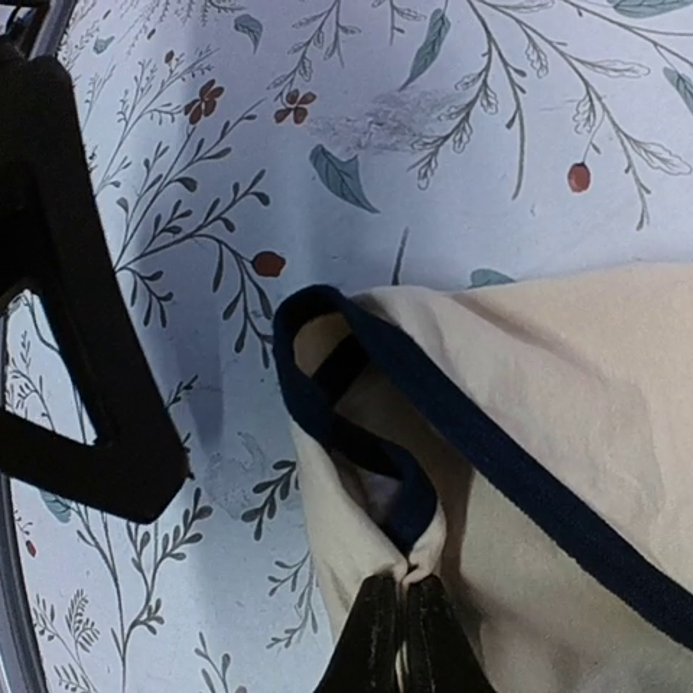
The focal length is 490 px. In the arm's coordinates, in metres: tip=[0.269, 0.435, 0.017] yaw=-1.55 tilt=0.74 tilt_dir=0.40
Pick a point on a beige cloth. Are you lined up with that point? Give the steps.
Beige cloth: pixel (685, 396)
Going straight down, the gripper lands at: (415, 584)
Offset right in the image: about 0.059 m
Offset up in the image: about 0.037 m
Image right, in the arm's axes = (cos(yaw), sin(yaw)) = (cos(-1.55), sin(-1.55)) = (0.021, -1.000)
Image up, in the arm's axes = (-sin(yaw), cos(yaw)) = (1.000, 0.021)
Move = offset right * image right + offset up * image up = 0.059 * (0.021, -1.000) + 0.037 * (1.000, 0.021) = (0.038, -0.058) m
Target = tip + move = (0.269, 0.435) + (0.038, -0.058) = (0.307, 0.377) m
Distance to move = sqrt(0.038^2 + (-0.058)^2) = 0.069 m
Lined up (within 0.02 m)? 0.069 >= 0.02, so no
